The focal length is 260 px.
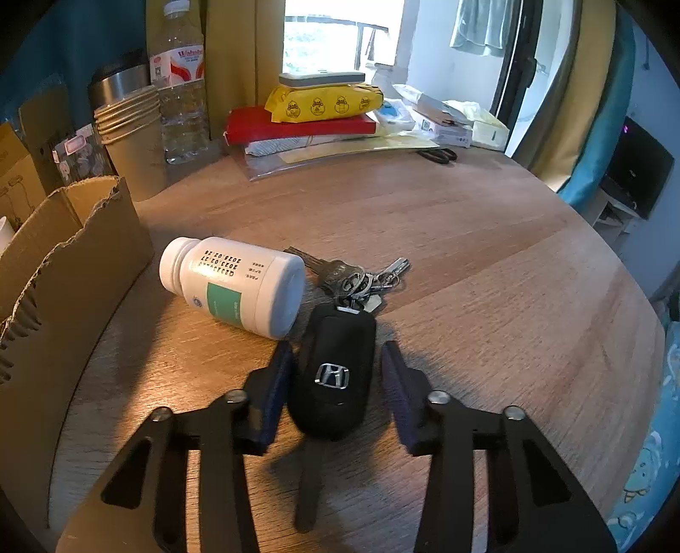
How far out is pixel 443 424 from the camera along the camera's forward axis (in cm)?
6.3

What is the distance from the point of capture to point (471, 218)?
0.22 meters

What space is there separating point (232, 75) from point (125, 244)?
28.3cm

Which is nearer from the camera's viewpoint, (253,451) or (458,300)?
(253,451)

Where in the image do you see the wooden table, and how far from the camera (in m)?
(468, 255), 0.185 m

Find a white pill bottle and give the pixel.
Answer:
(234, 285)

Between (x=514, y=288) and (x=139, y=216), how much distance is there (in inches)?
13.29

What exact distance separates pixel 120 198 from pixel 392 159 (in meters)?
0.27

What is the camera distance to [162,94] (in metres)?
0.19

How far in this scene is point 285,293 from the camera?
112mm

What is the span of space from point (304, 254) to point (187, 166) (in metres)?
0.22

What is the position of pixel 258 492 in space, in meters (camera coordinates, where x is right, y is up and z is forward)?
(-0.034, -0.094, 0.083)

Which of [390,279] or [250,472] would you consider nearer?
[250,472]

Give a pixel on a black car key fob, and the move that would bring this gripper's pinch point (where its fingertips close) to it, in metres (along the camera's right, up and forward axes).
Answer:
(336,374), offset (-0.001, -0.005, -0.021)

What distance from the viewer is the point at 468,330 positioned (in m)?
0.14

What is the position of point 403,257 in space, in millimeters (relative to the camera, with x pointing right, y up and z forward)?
(47, 15, 179)

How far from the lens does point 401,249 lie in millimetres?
184

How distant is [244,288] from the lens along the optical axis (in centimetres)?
10.4

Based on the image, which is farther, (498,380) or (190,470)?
(498,380)

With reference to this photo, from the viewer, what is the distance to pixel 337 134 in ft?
0.93
